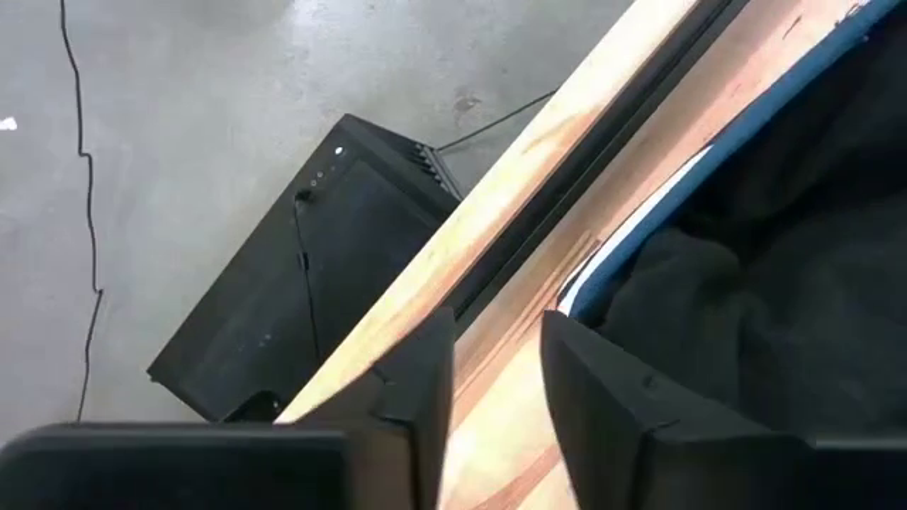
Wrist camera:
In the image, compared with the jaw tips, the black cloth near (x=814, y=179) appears higher.
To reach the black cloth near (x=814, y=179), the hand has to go right.
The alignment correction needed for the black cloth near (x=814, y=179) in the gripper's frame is 91 mm to the right and 33 mm up.
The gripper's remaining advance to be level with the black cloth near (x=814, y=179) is 32 mm.
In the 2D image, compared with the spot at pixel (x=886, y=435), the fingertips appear higher.
